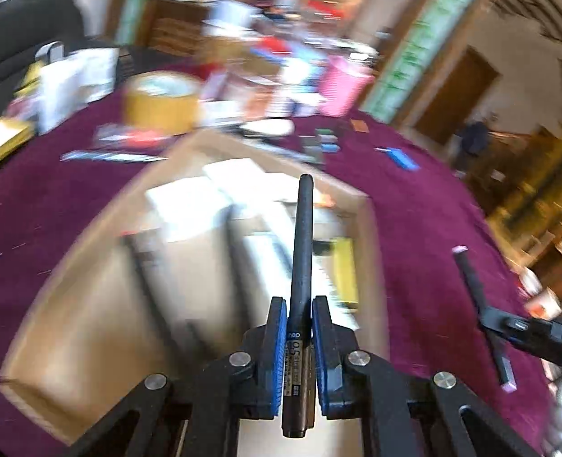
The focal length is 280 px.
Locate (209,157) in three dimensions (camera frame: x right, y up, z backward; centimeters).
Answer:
(-8.1, 8.0, -30.1)

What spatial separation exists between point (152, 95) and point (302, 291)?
287 millimetres

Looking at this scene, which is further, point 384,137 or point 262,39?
point 384,137

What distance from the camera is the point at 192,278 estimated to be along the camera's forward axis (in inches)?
7.83

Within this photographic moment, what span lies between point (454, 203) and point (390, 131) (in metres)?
0.298

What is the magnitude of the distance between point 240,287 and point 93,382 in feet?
0.430

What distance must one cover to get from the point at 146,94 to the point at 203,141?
96 millimetres

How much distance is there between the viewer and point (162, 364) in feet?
0.482

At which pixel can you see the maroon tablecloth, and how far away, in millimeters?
(413, 216), 435 millimeters

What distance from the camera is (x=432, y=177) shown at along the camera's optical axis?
25.21 inches

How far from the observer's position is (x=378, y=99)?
134.4 cm

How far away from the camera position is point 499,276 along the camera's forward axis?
450 millimetres

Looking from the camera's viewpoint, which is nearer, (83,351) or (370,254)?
(83,351)

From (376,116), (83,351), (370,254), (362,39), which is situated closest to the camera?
(83,351)

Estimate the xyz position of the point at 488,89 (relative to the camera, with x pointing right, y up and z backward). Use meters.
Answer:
(3.688, 2.554, -3.479)

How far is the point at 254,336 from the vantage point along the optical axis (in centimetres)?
9.5

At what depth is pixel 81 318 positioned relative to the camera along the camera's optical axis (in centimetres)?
14.2

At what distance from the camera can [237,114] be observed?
0.354m
